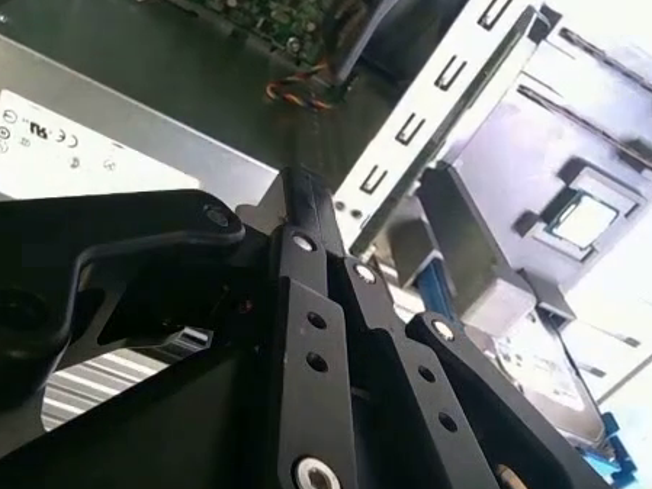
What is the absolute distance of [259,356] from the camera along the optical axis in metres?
0.088

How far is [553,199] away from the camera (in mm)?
405

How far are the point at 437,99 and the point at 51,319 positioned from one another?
0.151m

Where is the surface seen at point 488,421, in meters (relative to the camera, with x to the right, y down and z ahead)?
(0.028, 0.031, 0.104)

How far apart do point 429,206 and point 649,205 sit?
0.158 metres

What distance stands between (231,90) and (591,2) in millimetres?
225

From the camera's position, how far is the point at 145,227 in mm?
95

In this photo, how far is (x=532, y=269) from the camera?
43.7cm

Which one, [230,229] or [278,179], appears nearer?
[230,229]

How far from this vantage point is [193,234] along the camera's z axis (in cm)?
10.1

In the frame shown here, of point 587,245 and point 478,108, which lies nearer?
point 478,108

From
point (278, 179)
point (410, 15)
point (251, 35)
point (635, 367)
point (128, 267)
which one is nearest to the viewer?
point (128, 267)

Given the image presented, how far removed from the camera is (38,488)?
2.13 inches

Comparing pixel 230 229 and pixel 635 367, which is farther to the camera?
pixel 635 367

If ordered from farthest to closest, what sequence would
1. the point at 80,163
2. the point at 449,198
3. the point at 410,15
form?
1. the point at 449,198
2. the point at 80,163
3. the point at 410,15

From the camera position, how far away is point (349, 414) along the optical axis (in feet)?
0.248

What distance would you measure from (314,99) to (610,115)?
205mm

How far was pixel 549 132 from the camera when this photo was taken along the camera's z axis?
14.78 inches

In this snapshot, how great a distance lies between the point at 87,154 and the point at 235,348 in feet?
0.494

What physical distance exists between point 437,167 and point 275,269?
0.296m

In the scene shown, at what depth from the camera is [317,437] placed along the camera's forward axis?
69 mm

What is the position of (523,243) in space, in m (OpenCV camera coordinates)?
(0.140, -0.001, 0.422)

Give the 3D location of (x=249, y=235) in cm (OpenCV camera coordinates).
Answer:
(-1.6, -0.2, 12.0)
